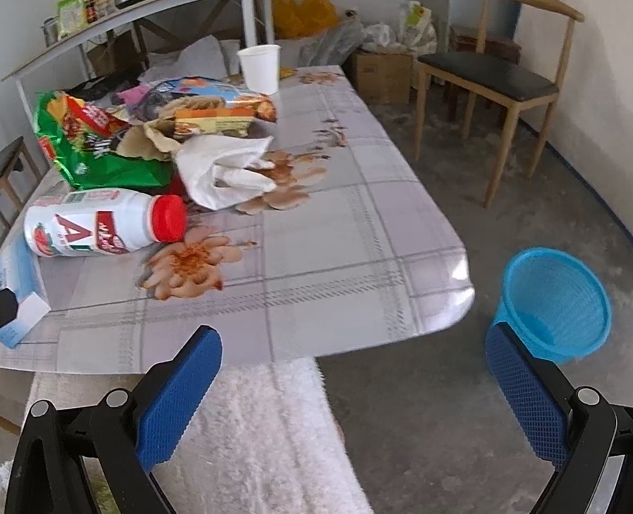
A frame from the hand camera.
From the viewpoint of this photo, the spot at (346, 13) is 167.0 centimeters away.
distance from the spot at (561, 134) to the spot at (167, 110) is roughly 149.6 centimeters
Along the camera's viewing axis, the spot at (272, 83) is 50.6 centimeters out.
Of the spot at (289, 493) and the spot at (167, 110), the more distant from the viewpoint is the spot at (167, 110).
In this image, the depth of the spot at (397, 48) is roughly 135.3 centimeters.
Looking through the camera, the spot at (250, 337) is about 23.3 centimeters away.
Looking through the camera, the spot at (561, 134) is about 104.9 centimeters away.
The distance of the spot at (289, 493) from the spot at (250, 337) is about 11.7 centimeters.
